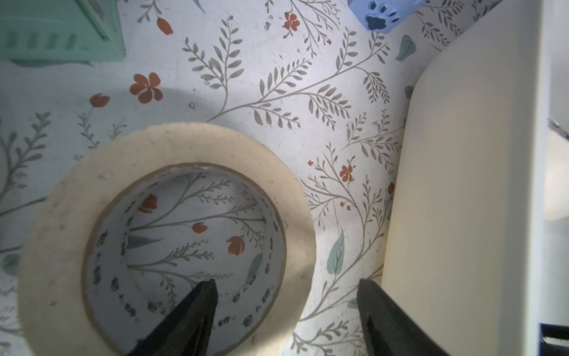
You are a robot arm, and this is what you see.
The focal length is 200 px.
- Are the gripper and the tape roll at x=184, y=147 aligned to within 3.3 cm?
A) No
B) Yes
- A
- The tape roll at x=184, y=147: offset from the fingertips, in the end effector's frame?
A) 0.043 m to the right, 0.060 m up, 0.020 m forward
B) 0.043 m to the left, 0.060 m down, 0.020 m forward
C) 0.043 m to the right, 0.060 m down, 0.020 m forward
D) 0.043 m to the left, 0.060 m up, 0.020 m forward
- D
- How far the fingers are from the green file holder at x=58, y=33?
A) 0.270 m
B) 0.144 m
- B
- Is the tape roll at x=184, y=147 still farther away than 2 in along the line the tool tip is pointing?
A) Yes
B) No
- B
